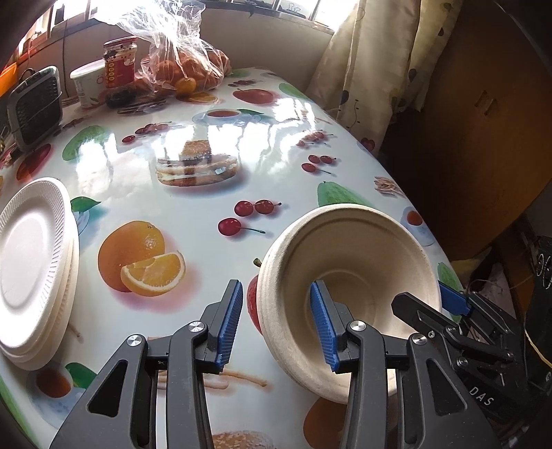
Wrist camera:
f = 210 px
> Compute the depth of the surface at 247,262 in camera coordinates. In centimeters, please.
17.1 centimeters
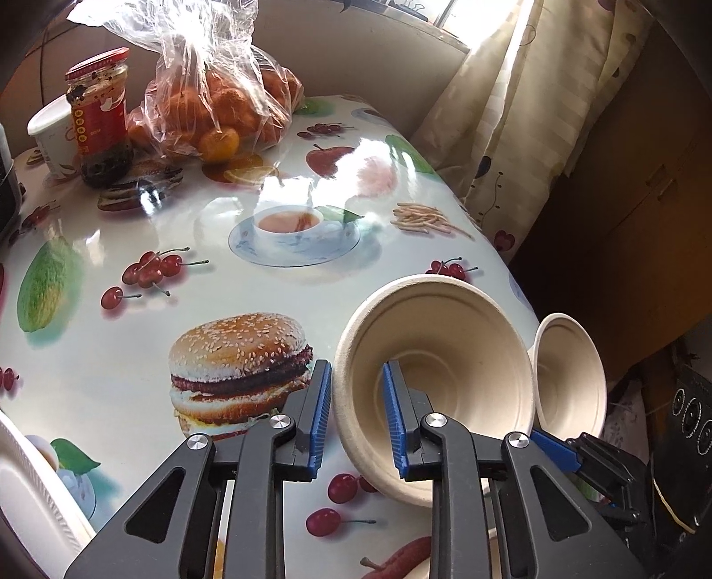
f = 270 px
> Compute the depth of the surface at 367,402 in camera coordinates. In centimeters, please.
14.8 centimeters
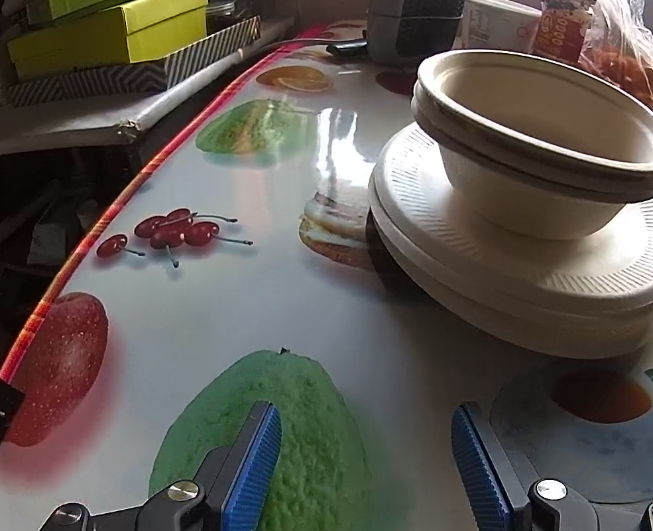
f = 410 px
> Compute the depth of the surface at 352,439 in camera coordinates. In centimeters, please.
12.8 centimeters
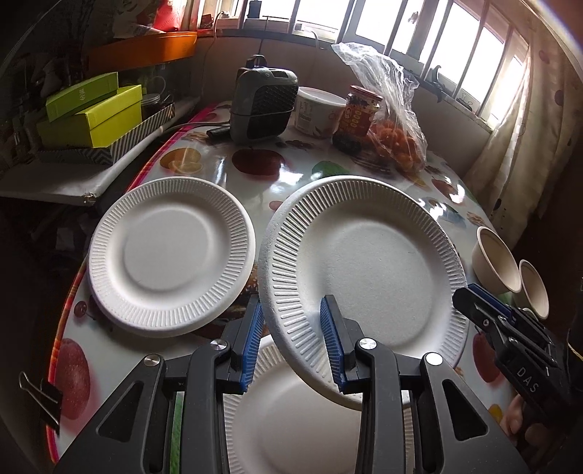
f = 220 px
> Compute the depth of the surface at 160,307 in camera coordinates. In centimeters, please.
15.9 centimeters
